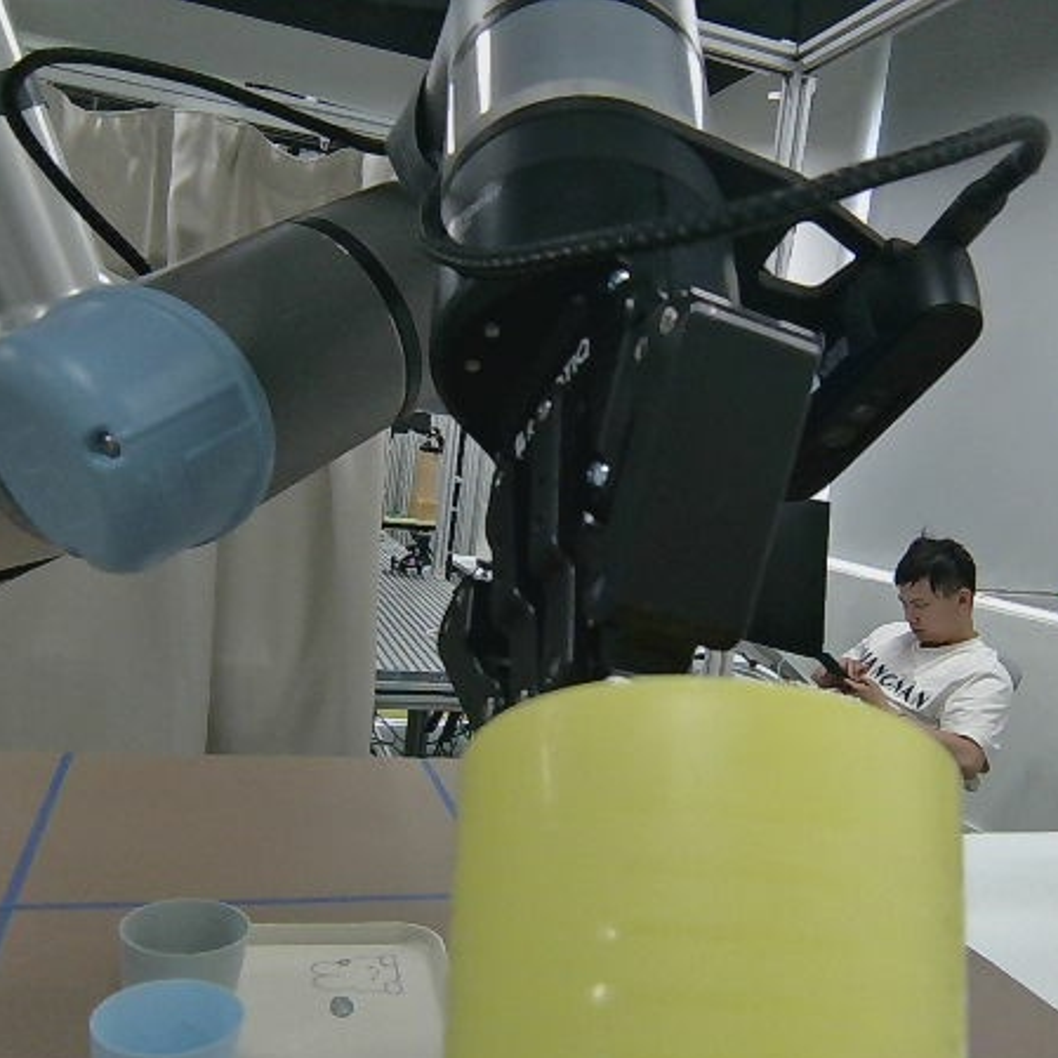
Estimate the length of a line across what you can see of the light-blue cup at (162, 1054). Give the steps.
Physical size ≈ 6.8 cm
Edge pixels: (93, 1054), (234, 1054)
Size in pixels = 234 − 93 = 141 px
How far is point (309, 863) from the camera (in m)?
0.999
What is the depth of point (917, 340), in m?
0.282
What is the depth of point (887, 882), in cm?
13.3
